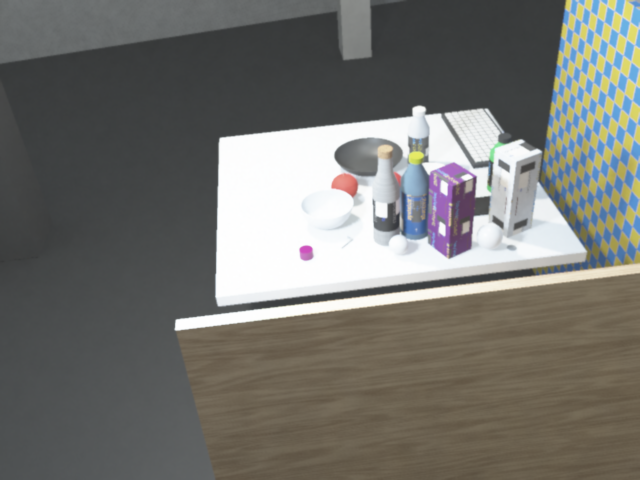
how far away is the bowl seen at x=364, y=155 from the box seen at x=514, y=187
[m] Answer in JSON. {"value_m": 0.5}
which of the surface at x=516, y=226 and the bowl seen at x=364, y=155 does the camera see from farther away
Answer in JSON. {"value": "bowl seen at x=364, y=155"}
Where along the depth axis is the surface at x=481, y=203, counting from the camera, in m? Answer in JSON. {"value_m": 1.6}
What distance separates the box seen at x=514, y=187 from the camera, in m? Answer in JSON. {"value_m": 1.4}
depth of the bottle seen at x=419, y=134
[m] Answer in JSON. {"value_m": 1.7}
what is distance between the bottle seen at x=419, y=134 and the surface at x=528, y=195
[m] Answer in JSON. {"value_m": 0.3}
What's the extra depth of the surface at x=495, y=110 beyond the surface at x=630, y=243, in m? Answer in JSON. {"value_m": 1.7}
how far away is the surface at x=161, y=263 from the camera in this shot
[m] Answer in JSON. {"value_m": 2.6}
